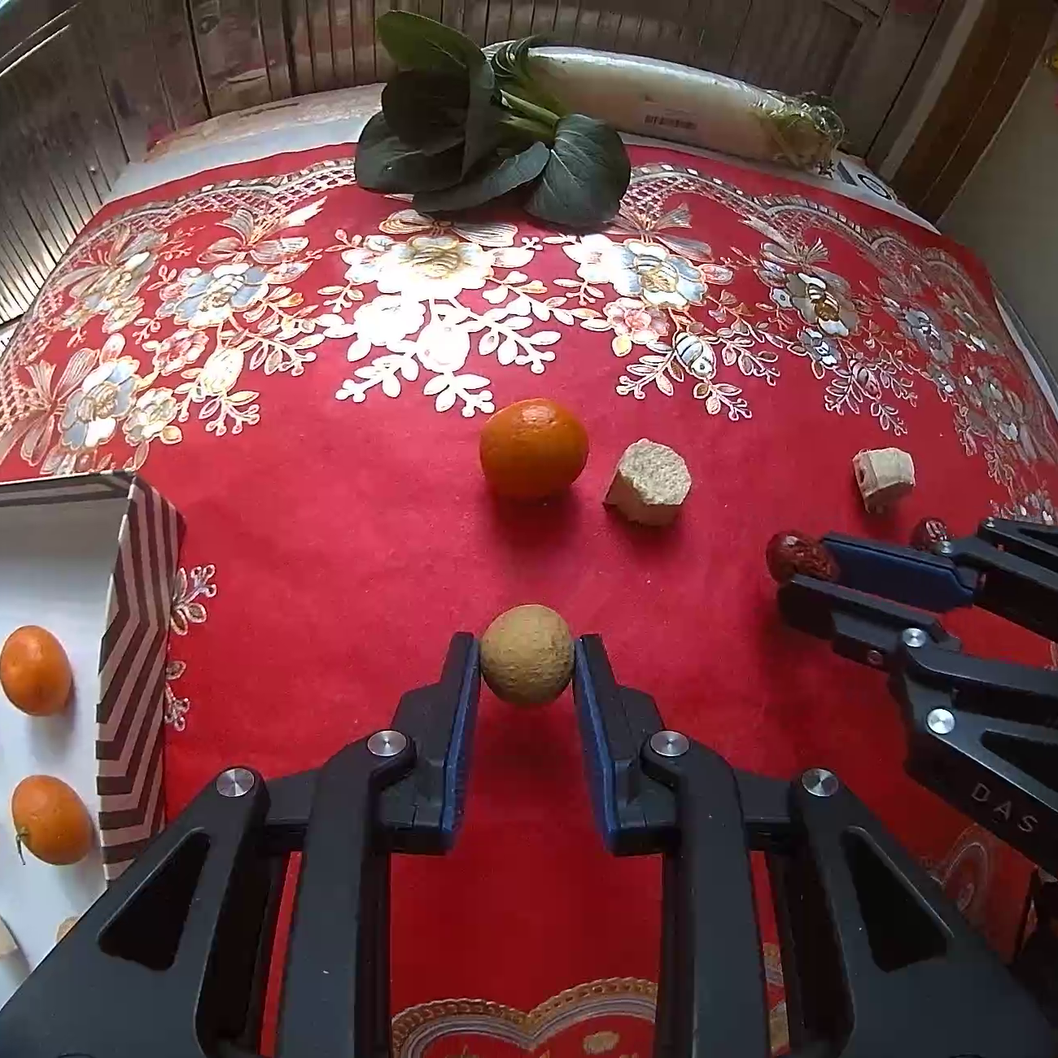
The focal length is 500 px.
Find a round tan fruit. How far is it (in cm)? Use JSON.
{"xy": [527, 652], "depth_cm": 11.1}
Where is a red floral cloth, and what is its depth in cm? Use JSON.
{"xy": [296, 351], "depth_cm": 18.2}
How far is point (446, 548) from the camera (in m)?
0.159
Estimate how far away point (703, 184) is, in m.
0.266
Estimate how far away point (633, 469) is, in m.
0.158
